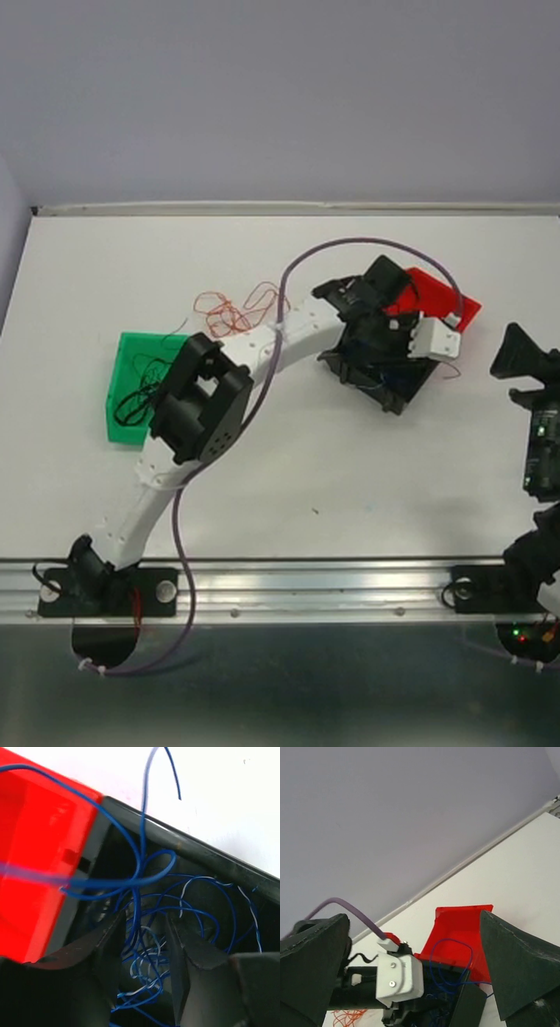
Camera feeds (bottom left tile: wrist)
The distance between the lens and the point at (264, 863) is 15.9 centimetres.
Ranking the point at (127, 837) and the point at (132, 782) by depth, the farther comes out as the point at (132, 782).
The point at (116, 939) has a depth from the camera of 12.7 centimetres.
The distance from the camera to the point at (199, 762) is 16.1 centimetres.
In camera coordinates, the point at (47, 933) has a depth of 12.8 centimetres.
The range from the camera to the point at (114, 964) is 12.4 centimetres.
